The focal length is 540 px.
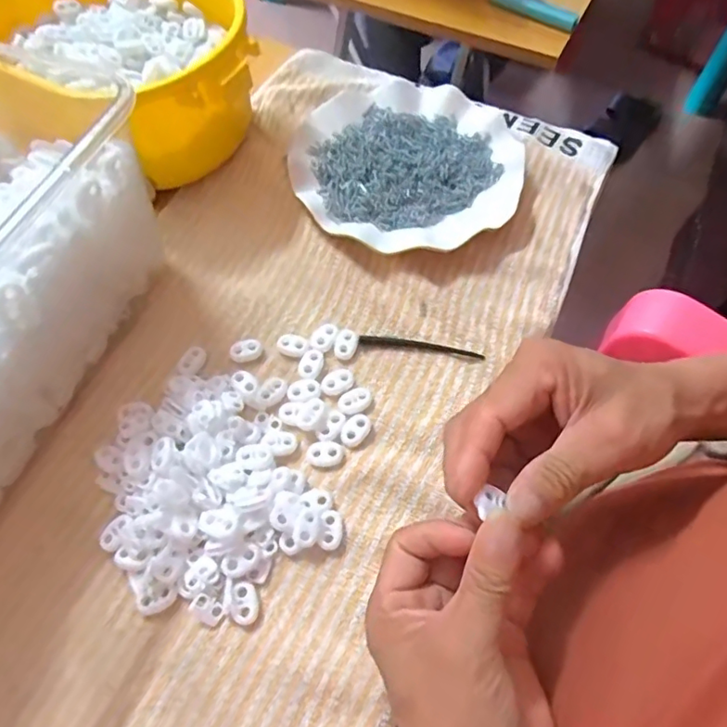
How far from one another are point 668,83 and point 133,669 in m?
1.51

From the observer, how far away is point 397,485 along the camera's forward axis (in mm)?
328

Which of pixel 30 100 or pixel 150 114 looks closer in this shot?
pixel 150 114

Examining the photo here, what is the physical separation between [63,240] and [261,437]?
15.8 centimetres

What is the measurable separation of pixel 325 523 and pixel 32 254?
0.703 ft

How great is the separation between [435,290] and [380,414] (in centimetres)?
10.4

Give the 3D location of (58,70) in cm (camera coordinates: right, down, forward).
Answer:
(-24.2, -23.2, 42.7)

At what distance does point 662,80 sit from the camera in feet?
4.12

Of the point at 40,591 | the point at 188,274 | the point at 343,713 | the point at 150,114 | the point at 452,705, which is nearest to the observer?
the point at 452,705

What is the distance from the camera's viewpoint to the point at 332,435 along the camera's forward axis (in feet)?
1.12

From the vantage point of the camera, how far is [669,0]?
43.13 inches

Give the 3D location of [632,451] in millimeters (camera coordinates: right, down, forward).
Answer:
(121, 39, 242)

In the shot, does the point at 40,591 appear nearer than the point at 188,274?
Yes

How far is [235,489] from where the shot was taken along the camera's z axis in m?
0.31

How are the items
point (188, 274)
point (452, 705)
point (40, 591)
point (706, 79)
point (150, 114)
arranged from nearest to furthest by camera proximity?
point (452, 705)
point (40, 591)
point (150, 114)
point (188, 274)
point (706, 79)

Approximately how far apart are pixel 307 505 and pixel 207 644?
8.9 centimetres

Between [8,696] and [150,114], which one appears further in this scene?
[150,114]

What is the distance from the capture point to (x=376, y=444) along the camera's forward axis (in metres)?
0.34

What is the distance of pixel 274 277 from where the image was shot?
1.327 feet

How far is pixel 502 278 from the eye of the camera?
40.0cm

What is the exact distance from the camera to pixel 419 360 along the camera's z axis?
37.2 cm

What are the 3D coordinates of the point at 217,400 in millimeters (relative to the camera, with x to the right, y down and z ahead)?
(-94, 24, 345)

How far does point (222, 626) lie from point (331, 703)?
0.07 m
